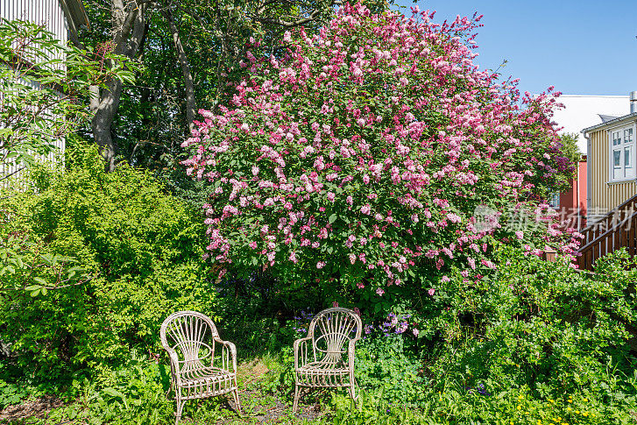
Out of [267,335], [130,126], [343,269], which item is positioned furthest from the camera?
[130,126]

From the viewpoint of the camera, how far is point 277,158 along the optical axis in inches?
185

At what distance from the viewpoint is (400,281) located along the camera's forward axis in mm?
4761

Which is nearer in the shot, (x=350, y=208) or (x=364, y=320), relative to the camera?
(x=350, y=208)

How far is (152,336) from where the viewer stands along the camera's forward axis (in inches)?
191

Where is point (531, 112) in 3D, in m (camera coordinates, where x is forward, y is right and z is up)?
(7.17, 3.63, 1.70)

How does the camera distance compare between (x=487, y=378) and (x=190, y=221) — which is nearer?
(x=487, y=378)

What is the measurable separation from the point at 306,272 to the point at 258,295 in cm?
236

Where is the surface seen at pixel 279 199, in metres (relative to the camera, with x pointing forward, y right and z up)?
(4.69, -0.43, 0.15)

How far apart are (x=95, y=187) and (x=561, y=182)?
930cm

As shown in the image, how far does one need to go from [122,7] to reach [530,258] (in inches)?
350

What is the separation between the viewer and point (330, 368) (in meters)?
4.54

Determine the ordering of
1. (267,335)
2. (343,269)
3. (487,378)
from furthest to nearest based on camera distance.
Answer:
(267,335) → (343,269) → (487,378)

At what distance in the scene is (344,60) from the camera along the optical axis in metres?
5.55

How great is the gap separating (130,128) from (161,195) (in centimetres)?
848

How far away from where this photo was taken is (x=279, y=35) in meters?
8.94

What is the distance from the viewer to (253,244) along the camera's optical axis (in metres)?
4.73

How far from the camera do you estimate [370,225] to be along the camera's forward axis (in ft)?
15.4

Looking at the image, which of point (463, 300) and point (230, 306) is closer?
point (463, 300)

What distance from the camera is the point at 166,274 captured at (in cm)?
496

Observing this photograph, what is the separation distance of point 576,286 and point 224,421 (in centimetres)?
368

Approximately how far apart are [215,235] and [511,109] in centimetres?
531

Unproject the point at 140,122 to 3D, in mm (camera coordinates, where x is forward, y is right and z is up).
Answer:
(13292, -5646, 2861)
